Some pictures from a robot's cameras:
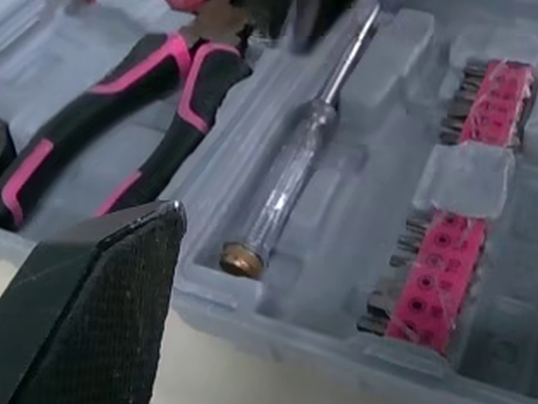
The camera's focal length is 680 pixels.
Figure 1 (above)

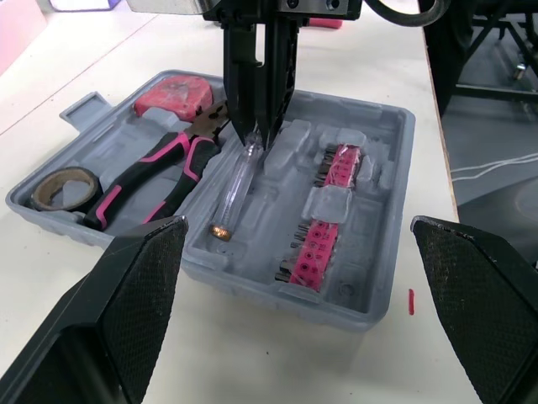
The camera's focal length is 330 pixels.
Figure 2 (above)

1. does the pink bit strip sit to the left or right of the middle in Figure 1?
right
